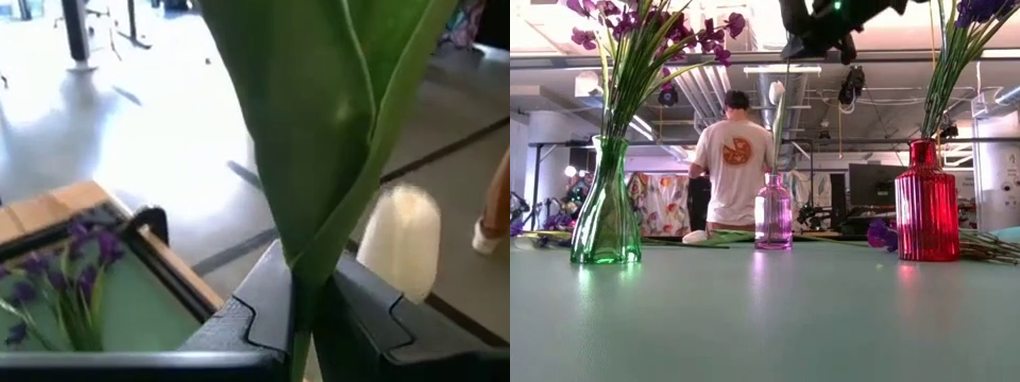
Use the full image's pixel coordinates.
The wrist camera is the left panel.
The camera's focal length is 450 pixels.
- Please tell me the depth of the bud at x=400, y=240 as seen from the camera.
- Looks like 0.16 m.
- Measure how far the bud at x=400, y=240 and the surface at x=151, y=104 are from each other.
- It comes to 3.17 m.
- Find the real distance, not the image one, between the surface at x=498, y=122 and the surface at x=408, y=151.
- Close to 0.96 m.
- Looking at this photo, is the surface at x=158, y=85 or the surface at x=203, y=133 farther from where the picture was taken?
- The farther one is the surface at x=158, y=85.
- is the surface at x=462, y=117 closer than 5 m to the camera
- yes
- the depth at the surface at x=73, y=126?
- Around 2.83 m.
